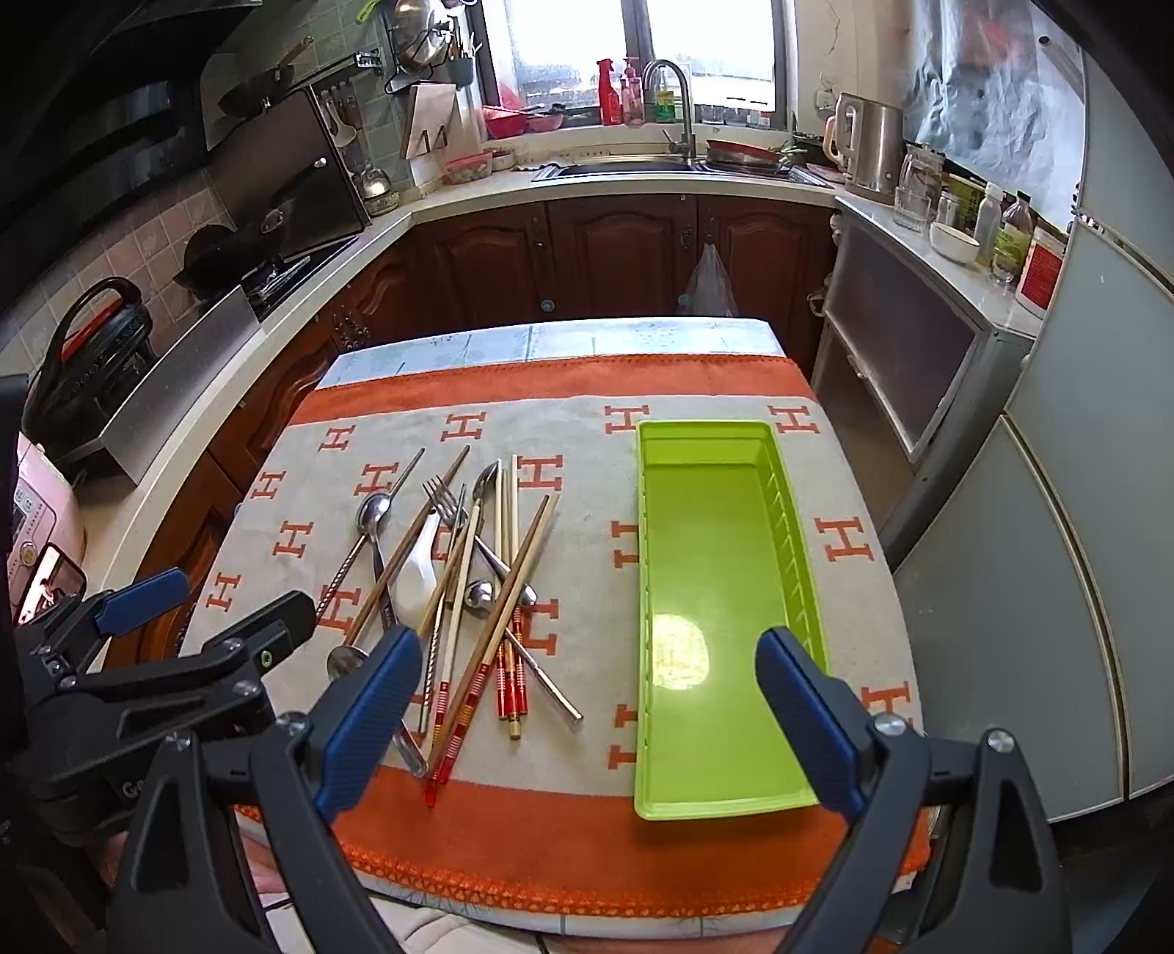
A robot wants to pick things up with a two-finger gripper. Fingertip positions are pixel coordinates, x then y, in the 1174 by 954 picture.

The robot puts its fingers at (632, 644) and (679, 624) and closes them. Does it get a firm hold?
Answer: No

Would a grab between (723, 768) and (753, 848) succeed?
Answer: Yes

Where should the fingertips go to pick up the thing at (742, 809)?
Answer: [[618, 670], [666, 649]]

